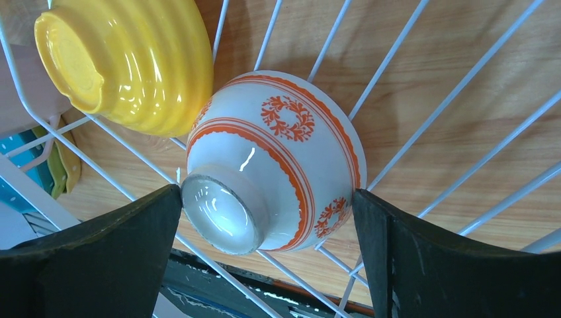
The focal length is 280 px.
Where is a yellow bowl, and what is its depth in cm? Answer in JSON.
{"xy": [125, 52], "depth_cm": 14.7}
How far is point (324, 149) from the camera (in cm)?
13.1
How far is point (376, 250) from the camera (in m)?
0.111
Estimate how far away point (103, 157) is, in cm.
34.9
